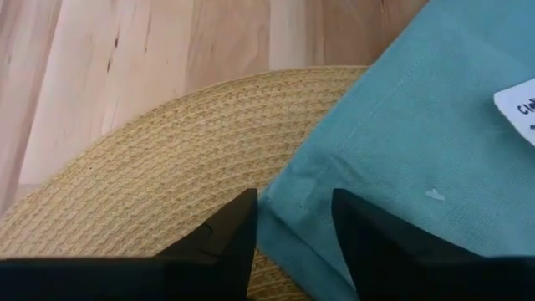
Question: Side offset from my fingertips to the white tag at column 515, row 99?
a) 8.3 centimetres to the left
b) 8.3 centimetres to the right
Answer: b

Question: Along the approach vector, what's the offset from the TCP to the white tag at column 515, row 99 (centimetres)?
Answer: 0.7 centimetres

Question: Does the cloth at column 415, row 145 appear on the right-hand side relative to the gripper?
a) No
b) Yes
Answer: b

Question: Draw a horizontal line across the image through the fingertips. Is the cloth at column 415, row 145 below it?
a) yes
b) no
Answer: b

